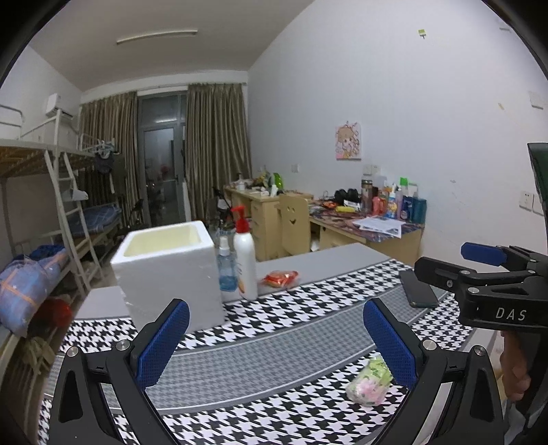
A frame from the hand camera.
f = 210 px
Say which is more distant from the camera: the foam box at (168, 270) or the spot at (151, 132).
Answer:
The spot at (151, 132).
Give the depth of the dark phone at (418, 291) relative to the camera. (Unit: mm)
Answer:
406 mm.
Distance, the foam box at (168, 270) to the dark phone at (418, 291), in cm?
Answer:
52.0 cm.
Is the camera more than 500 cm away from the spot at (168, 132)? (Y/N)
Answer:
N.
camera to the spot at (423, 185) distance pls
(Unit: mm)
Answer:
1010 mm.
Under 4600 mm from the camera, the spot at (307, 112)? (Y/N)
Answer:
Y.
